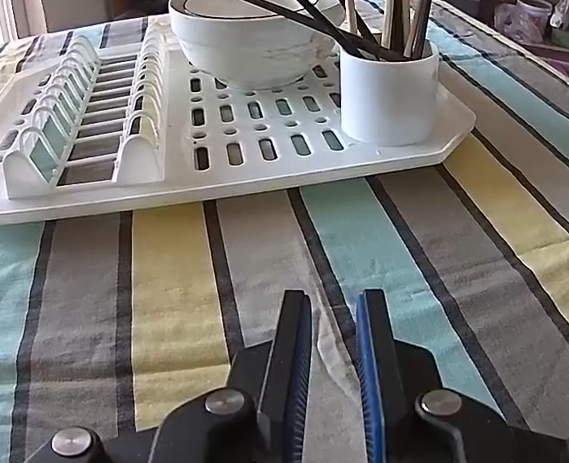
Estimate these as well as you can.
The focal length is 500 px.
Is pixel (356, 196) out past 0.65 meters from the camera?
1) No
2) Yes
1
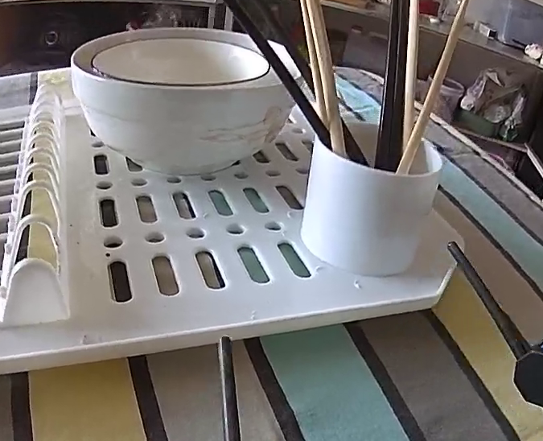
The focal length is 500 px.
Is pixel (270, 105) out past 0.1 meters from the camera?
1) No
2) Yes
2
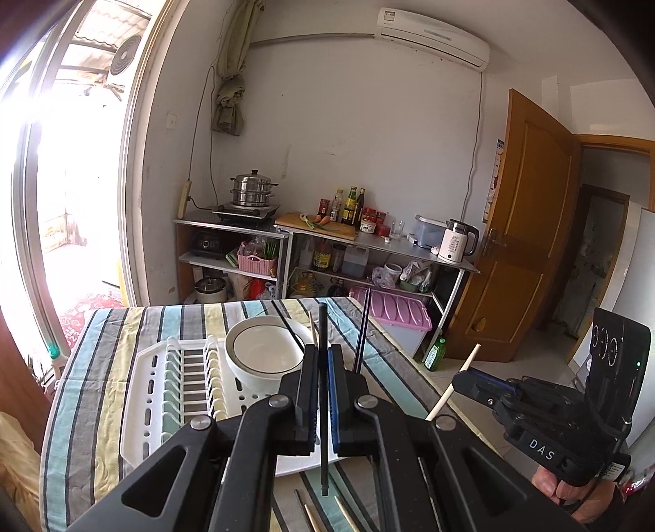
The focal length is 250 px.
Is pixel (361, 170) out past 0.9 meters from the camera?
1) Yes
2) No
1
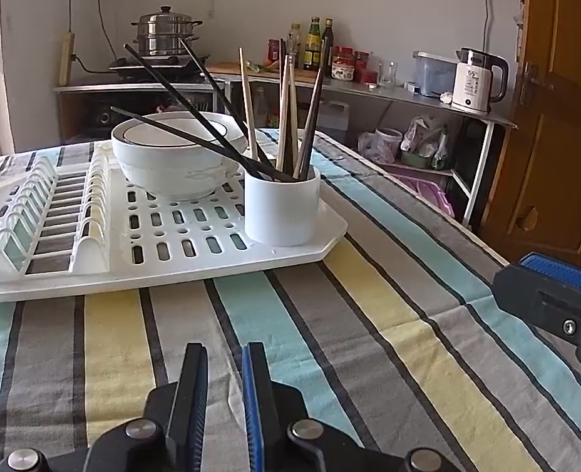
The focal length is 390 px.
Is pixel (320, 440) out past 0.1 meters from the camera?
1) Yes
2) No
2
